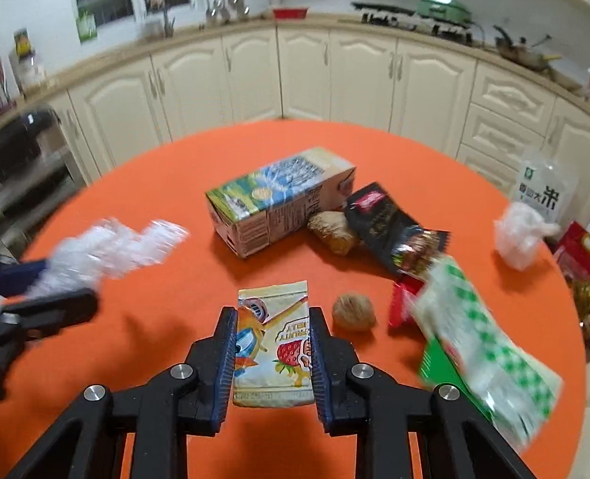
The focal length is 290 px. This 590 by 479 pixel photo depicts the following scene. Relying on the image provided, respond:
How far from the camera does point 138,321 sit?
0.182 metres

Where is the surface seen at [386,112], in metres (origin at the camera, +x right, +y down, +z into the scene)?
(0.501, -0.678, 1.414)

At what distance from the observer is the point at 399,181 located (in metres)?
0.287

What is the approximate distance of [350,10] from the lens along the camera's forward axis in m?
1.538

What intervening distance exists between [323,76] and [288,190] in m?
1.595

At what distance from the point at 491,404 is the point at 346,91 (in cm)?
166.0

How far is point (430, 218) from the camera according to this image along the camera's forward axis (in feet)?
0.807

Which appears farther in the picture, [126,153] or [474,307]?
[126,153]

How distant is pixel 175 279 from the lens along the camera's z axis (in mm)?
207

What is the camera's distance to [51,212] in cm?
58.8

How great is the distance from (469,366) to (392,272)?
90 mm

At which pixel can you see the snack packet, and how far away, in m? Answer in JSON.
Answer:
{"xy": [274, 346], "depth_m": 0.107}

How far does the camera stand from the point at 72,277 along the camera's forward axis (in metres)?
0.105

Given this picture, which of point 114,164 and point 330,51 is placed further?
point 330,51

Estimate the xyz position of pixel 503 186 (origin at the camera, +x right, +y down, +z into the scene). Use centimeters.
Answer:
(103.9, -26.2, 115.9)

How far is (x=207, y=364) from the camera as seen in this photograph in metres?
0.082

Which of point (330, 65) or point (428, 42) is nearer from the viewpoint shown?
point (428, 42)

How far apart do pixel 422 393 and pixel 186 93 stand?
1.581 meters
